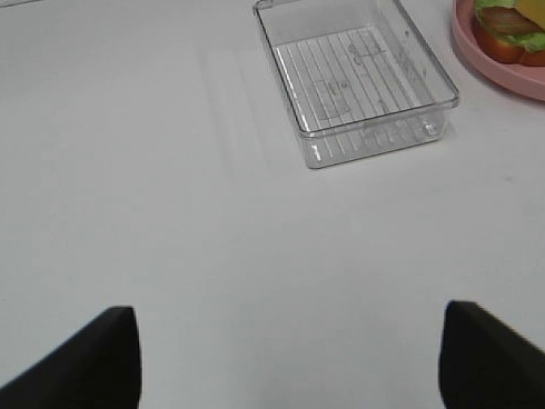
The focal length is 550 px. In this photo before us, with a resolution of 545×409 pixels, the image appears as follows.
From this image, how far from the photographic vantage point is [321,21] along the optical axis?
22.06 inches

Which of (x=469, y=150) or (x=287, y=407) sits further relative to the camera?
(x=469, y=150)

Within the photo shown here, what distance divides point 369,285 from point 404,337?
4.4 centimetres

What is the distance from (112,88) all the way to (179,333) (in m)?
0.28

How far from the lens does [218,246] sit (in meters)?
0.42

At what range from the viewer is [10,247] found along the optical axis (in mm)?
441

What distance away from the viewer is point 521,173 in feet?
1.45

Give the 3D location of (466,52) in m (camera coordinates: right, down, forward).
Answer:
(0.183, -0.143, 0.512)

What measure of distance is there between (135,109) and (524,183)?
35.2 cm

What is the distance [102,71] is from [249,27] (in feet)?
0.53

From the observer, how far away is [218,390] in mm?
357

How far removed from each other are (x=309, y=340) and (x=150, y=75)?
1.064 ft

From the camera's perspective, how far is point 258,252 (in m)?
0.42

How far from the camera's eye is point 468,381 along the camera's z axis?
10.5 cm

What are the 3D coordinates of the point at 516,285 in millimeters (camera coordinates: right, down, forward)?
(171, 56, 383)

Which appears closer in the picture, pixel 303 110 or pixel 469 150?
pixel 469 150

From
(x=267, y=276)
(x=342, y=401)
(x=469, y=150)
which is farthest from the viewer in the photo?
(x=469, y=150)

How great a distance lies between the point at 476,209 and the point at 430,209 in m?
0.04

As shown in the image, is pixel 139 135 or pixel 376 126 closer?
pixel 376 126

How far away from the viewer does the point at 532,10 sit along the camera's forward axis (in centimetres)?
51.3

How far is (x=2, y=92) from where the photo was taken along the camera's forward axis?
1.826 ft

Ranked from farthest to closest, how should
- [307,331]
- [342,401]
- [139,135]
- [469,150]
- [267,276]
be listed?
[139,135], [469,150], [267,276], [307,331], [342,401]

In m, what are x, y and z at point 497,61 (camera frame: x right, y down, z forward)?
(0.214, -0.136, 0.516)
